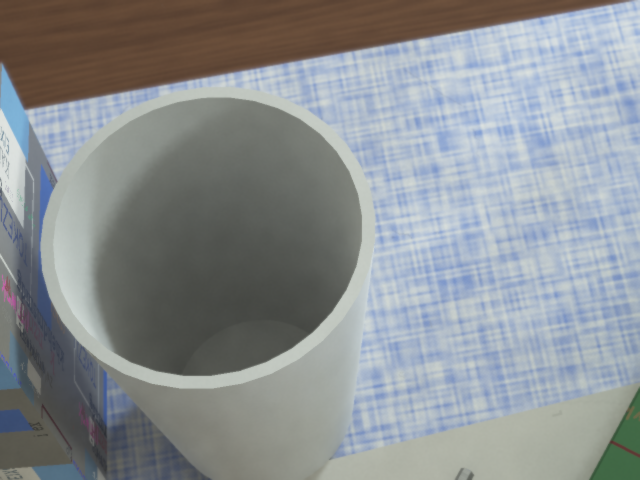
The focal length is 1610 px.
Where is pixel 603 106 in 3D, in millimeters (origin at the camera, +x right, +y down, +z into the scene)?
(89, -42, 505)

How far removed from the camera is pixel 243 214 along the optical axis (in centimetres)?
42.7

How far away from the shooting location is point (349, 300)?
1.176 feet

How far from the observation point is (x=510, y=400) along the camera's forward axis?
1.524ft

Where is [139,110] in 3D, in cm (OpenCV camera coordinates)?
(-4.3, -3.1, 38.5)

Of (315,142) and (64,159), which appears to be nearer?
(315,142)

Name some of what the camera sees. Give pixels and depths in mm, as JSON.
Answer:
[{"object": "cup", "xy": [220, 274], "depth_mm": 451}]

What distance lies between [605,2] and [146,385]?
43.71 inches

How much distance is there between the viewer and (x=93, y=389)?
1.491 ft

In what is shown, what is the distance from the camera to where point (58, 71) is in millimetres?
1415

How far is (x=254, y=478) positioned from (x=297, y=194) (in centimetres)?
8.4

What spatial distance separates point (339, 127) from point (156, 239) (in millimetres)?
105

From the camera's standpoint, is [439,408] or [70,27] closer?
[439,408]

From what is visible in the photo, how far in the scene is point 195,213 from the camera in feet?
1.39

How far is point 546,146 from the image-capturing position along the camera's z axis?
50.1cm

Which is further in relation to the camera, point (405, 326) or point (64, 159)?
point (64, 159)

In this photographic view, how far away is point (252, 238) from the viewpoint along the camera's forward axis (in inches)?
17.22

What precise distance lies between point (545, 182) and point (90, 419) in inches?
6.18
